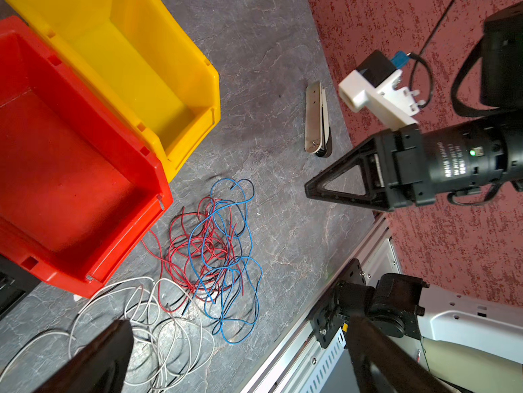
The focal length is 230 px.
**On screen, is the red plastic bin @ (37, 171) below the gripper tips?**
nope

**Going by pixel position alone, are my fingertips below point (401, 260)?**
yep

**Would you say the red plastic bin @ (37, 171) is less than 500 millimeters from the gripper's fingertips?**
yep

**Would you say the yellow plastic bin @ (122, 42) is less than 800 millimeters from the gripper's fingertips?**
yep

